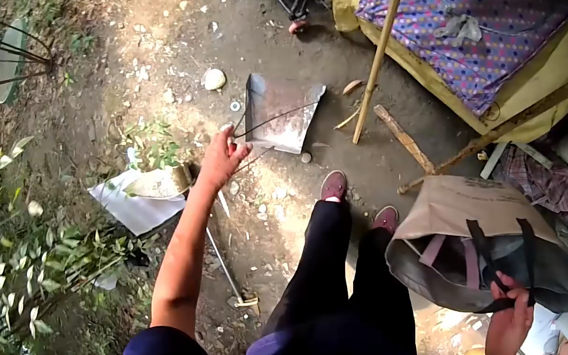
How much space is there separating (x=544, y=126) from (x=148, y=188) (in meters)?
1.37

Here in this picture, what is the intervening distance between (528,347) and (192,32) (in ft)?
9.37

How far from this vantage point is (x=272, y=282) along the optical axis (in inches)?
51.79

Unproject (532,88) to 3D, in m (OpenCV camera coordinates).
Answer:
(0.674, -0.290, 0.564)

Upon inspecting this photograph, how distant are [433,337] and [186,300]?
165.5 cm

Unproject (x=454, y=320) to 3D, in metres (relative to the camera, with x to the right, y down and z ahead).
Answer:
(1.029, 0.843, 1.382)

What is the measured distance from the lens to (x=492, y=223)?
423 mm

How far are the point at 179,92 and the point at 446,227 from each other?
1.17 metres

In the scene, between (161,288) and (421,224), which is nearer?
(161,288)

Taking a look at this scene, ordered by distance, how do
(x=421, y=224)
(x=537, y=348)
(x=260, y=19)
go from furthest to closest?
(x=537, y=348) → (x=260, y=19) → (x=421, y=224)

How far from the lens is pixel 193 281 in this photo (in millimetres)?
380

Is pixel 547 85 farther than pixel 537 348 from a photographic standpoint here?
No

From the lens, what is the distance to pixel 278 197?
4.083ft

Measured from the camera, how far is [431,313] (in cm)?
134.9

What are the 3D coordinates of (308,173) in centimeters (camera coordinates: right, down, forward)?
(10.2, -1.7, 119.5)

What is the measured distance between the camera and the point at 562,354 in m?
0.99

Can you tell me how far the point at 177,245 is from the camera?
388mm

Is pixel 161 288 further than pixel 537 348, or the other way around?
pixel 537 348

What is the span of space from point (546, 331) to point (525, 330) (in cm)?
188.0

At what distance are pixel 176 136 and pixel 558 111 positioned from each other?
143.0 centimetres

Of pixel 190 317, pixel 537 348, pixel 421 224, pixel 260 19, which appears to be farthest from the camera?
pixel 537 348

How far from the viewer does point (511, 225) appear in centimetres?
39.6

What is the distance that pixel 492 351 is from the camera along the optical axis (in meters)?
0.29
